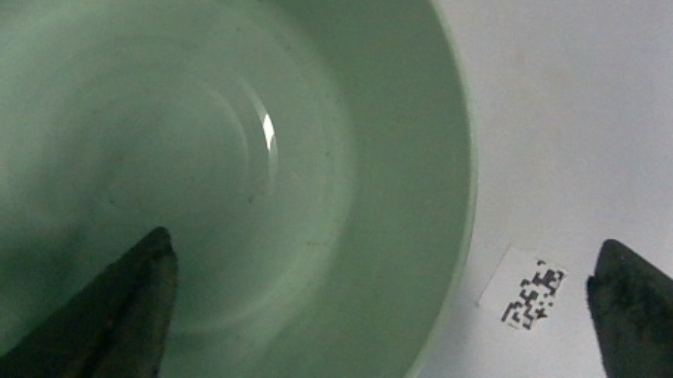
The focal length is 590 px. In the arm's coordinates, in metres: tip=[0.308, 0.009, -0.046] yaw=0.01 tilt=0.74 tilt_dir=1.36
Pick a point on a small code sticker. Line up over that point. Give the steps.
Small code sticker: pixel (520, 293)
Spot straight below the gripper: (348, 245)
Error right in the picture ~ 0.047 m
Error up in the picture ~ -0.011 m
Picture right, in the arm's axes = (cos(yaw), sin(yaw)) = (cos(0.01), sin(0.01)) = (1.000, 0.010)
Picture up, in the arm's axes = (-sin(yaw), cos(yaw)) = (-0.010, 1.000)
Move = error right * picture right + error up * picture up = 0.047 * (1.000, 0.010) + (-0.011) * (-0.010, 1.000) = (0.047, -0.011) m
New position = tip + move = (0.308, 0.009) + (0.047, -0.011) = (0.355, -0.002) m
Distance to move = sqrt(0.047**2 + (-0.011)**2) = 0.048 m
Lined up already (within 0.02 m)? 0.048 >= 0.02, so no
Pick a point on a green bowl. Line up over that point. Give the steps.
Green bowl: pixel (130, 22)
Spot straight below the gripper: (348, 245)
Error right in the picture ~ -0.051 m
Error up in the picture ~ 0.050 m
Picture right, in the arm's axes = (cos(yaw), sin(yaw)) = (cos(0.01), sin(0.01)) = (1.000, 0.010)
Picture up, in the arm's axes = (-sin(yaw), cos(yaw)) = (-0.010, 1.000)
Move = error right * picture right + error up * picture up = -0.051 * (1.000, 0.010) + 0.050 * (-0.010, 1.000) = (-0.051, 0.049) m
New position = tip + move = (0.308, 0.009) + (-0.051, 0.049) = (0.257, 0.058) m
Distance to move = sqrt((-0.051)**2 + 0.049**2) = 0.071 m
Lined up already (within 0.02 m)? 0.071 >= 0.02, so no
